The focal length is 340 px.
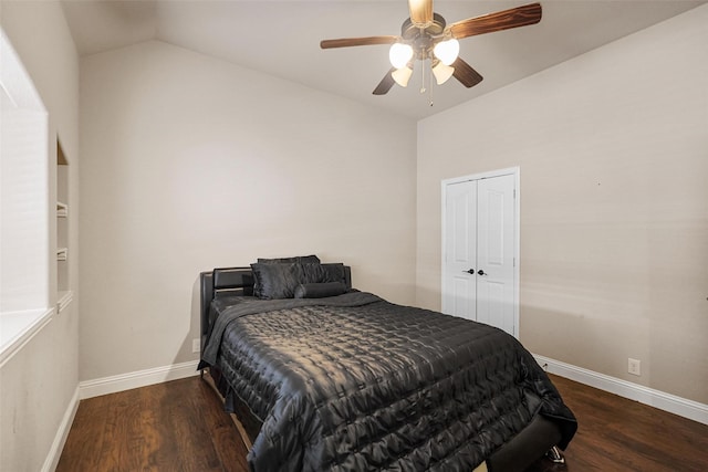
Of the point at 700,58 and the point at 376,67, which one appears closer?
the point at 700,58

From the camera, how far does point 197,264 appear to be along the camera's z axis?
126 inches

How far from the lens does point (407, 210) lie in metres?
4.77

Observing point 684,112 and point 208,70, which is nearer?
point 684,112

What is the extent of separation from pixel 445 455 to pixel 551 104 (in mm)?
3268

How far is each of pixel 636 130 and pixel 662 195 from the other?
1.84 ft

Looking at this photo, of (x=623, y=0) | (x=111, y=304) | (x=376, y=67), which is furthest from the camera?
(x=376, y=67)

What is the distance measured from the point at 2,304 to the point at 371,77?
3412 millimetres

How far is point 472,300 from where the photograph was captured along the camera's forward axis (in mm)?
4090

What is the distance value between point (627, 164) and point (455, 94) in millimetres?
1887

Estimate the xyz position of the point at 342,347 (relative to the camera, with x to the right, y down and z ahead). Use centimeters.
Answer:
(-6, 58, 180)

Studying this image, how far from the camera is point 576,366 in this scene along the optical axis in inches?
123

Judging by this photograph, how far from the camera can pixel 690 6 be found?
2463 mm

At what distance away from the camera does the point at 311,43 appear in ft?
10.00

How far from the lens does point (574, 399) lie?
2756mm

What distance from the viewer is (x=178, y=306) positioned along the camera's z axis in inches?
123

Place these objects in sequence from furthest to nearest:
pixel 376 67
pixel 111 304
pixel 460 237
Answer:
pixel 460 237
pixel 376 67
pixel 111 304

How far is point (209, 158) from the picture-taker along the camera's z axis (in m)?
3.28

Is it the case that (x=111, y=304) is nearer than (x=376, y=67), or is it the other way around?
(x=111, y=304)

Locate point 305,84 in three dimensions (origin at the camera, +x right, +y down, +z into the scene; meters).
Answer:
(-0.54, -1.70, 3.85)

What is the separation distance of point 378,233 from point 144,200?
2.64 meters

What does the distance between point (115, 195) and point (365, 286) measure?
2.79 meters

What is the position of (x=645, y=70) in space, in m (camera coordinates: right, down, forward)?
(2.32, -1.32, 2.74)
